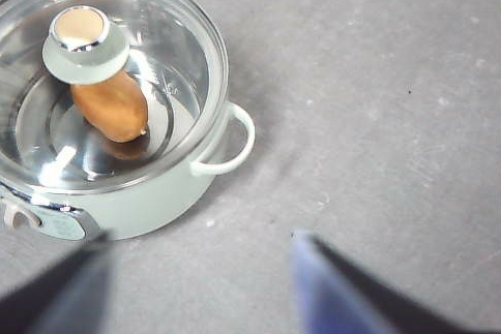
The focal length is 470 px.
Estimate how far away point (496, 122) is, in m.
0.554
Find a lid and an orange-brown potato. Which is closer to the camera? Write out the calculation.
Lid: pixel (22, 125), depth ≈ 48.8 cm
Orange-brown potato: pixel (113, 104), depth ≈ 43.6 cm
Comparison: 43.6 < 48.8
Closer: orange-brown potato
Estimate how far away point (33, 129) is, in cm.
49.5
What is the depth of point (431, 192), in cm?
51.1
